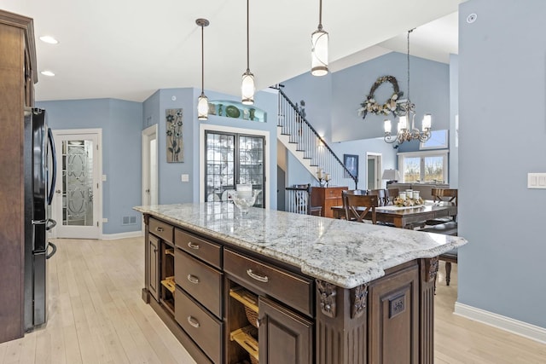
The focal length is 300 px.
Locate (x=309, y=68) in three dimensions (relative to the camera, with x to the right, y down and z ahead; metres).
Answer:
(0.53, -1.66, 4.35)

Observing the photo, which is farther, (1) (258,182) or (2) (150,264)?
(1) (258,182)

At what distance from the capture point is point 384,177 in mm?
8016

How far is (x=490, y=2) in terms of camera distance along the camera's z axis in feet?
7.72

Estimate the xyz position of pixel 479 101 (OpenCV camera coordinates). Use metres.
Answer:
(1.68, -0.65, 2.42)

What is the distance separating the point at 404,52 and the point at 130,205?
23.4 ft

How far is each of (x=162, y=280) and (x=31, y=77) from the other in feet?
7.84

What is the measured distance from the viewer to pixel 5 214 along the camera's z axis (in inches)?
86.1

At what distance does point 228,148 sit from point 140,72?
72.2 inches

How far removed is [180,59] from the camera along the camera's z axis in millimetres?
3816

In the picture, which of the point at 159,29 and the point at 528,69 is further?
the point at 159,29

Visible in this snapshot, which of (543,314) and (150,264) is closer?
(543,314)

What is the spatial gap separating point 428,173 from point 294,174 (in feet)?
20.2

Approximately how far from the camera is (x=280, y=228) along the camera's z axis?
1675mm

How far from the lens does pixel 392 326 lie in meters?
1.15

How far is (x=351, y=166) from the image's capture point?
33.6 ft

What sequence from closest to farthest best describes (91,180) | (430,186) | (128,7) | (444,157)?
(128,7)
(91,180)
(430,186)
(444,157)

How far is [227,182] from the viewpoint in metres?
5.41

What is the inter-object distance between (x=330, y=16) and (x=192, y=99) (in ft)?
9.66

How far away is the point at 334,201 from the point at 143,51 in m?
5.43

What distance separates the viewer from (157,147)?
5.24 m

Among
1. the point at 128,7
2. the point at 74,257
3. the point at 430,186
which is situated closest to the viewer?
the point at 128,7

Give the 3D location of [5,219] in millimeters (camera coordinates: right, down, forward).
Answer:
(-1965, 276, 2188)
